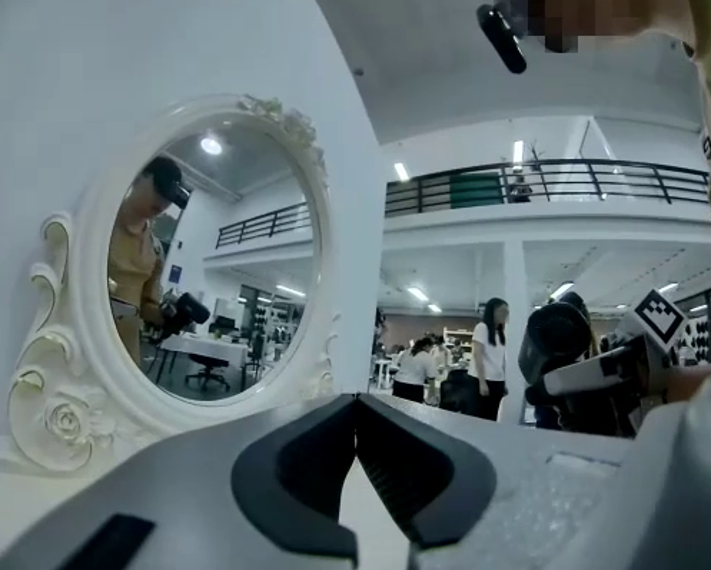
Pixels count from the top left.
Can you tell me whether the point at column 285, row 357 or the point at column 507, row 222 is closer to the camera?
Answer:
The point at column 285, row 357
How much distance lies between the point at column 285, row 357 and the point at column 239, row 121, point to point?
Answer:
About 0.52 metres
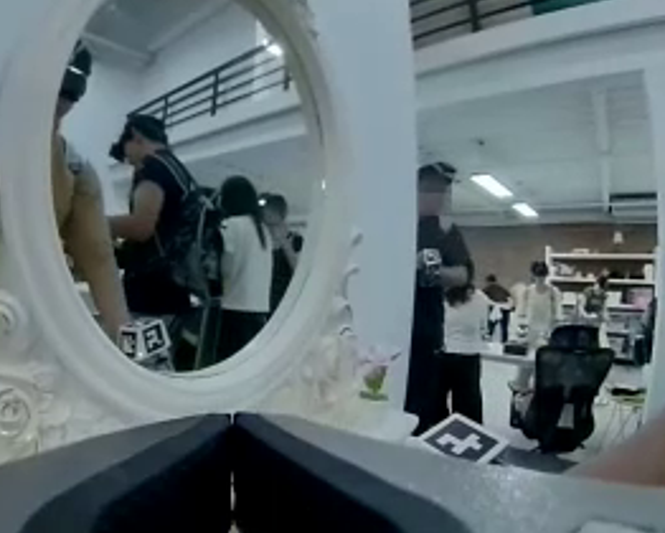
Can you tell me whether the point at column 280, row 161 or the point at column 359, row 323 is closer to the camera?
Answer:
The point at column 280, row 161
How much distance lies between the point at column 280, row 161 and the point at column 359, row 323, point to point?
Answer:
About 0.34 metres
